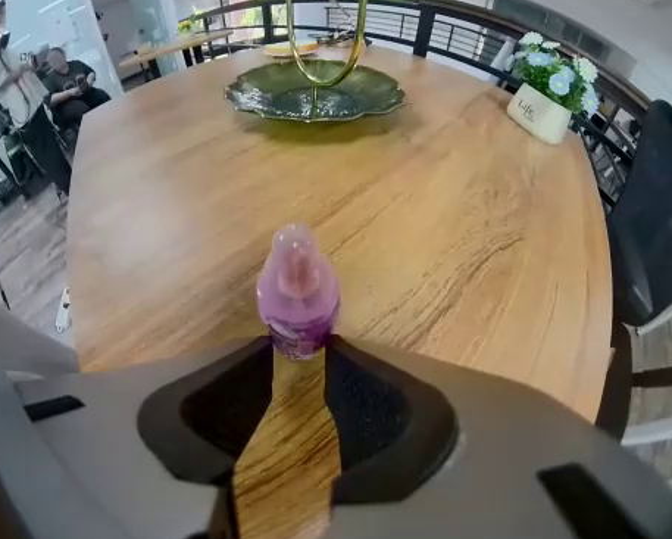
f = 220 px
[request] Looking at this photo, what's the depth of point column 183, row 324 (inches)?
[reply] 4.8 inches.
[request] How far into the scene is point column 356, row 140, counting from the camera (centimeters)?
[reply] 23.0 centimeters.
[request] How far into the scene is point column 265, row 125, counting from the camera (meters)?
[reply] 0.235 meters.
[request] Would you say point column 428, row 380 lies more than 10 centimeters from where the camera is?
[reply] No.
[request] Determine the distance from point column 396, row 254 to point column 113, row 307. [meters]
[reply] 0.212 meters.
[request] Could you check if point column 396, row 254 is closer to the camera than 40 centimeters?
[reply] Yes.
